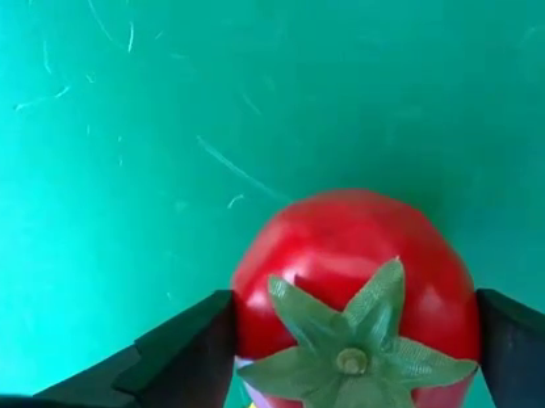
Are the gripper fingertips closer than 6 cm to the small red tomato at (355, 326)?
Yep.
